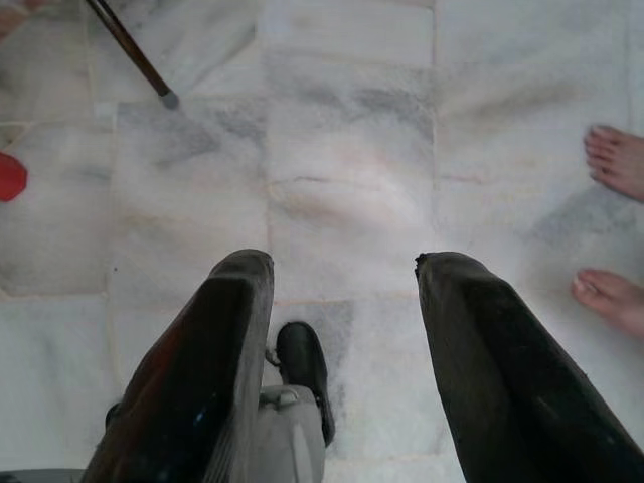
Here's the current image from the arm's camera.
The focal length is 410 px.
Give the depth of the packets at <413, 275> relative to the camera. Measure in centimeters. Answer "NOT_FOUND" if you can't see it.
NOT_FOUND

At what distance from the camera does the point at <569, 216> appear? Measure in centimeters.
65.2 cm or so.

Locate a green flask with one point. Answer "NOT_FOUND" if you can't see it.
NOT_FOUND

